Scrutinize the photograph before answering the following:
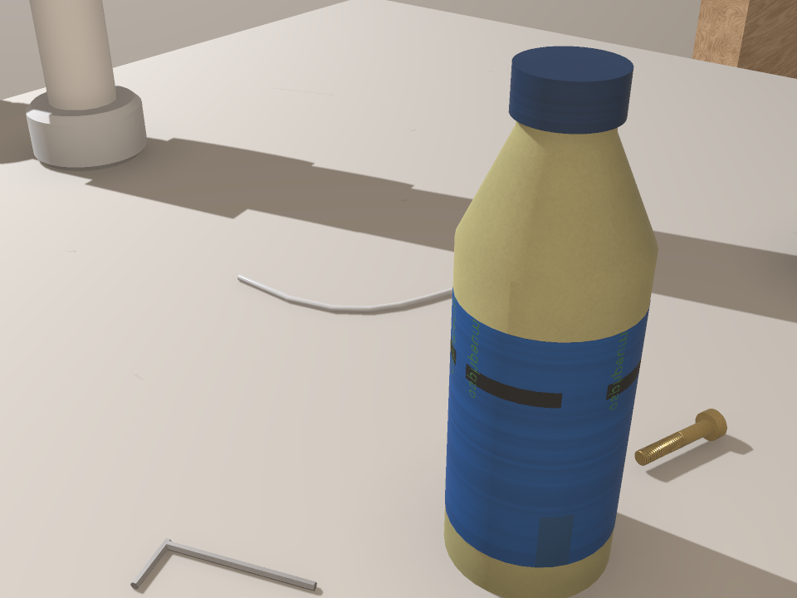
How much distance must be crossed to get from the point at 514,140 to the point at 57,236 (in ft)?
1.12

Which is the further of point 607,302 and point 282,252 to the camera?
point 282,252

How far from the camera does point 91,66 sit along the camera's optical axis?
569mm

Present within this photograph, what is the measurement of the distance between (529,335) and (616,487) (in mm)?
69

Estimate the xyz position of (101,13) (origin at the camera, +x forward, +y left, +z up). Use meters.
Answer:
(0.567, 0.176, 0.170)

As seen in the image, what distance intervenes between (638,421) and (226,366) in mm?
171

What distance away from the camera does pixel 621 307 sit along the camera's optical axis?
0.25m

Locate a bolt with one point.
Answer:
(702, 428)

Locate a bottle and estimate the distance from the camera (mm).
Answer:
(547, 333), 246 mm

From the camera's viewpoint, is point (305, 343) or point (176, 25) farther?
point (176, 25)

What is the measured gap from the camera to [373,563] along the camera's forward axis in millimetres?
309

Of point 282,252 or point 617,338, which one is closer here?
point 617,338

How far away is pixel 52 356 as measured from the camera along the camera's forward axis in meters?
0.41

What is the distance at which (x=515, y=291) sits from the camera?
243 mm

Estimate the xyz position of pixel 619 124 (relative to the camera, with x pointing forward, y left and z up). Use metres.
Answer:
(0.235, -0.055, 0.043)

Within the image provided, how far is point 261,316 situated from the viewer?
0.44 metres

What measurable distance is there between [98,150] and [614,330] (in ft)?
1.37

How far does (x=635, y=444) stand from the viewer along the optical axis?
0.36 meters

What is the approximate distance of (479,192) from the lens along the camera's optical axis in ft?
0.84
